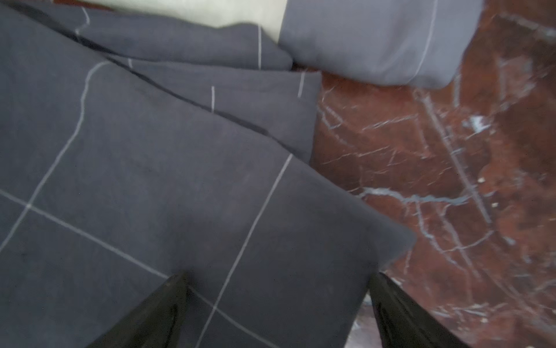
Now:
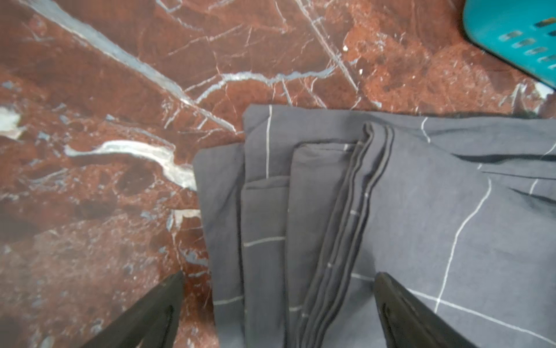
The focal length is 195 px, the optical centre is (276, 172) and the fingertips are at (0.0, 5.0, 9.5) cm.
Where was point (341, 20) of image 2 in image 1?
[480, 153]
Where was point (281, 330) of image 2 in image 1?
out of view
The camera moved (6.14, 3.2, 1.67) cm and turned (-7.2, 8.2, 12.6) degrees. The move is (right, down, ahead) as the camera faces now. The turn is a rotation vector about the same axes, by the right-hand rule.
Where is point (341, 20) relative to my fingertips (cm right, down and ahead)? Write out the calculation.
In image 1: (480, 153)
Lens distortion: small
With the camera's turn undone = (480, 153) rotated by (7.2, -8.2, -12.6) degrees = (424, 94)
Parallax in x = 424 - 341 = 83 px
Pixels from centre = 424 - 276 = 148 px
Depth = (focal length × move right - pixels from centre × move ahead) / parallax = (195 × 6.14 - 148 × 1.67) / 83 = (1197.3 - 247.16) / 83 = 950.14 / 83 = 11.4 cm
Right of the camera ≈ 3.8 cm
Down from the camera ≈ -8.3 cm
Offset = (right, down, depth) - fingertips = (3.8, -8.3, 11.4) - (0.0, 5.0, 9.5) = (3.8, -13.3, 1.9) cm
Would the fingertips close on that exact spot? no
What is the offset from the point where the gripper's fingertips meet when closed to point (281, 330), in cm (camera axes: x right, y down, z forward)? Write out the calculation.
In image 1: out of view, so can't triangulate
Estimated depth ≈ 10.0 cm
Right of the camera ≈ 0.3 cm
Down from the camera ≈ 7.6 cm
Offset = (right, down, depth) - fingertips = (0.3, 7.6, 10.0) - (0.0, 5.0, 9.5) = (0.3, 2.6, 0.5) cm
Would the fingertips close on that exact spot? no
